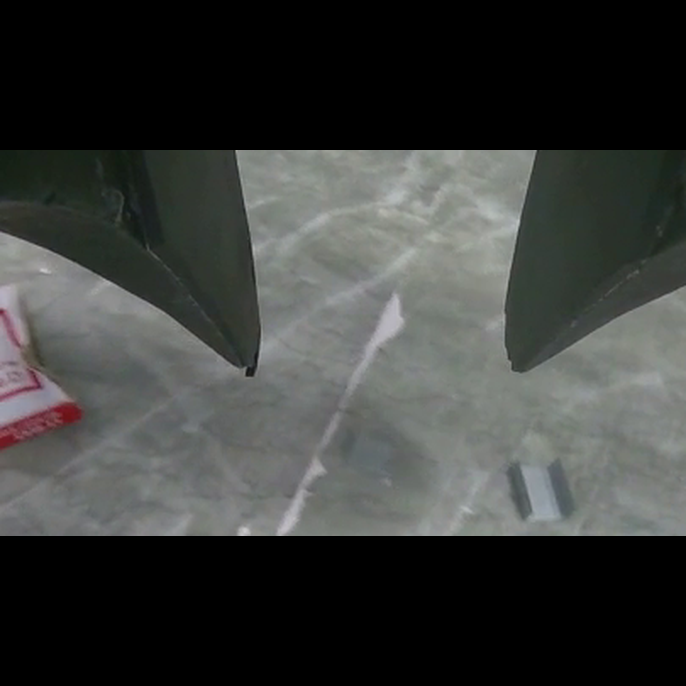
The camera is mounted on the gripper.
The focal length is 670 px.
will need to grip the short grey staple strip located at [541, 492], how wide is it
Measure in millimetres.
17 millimeters.
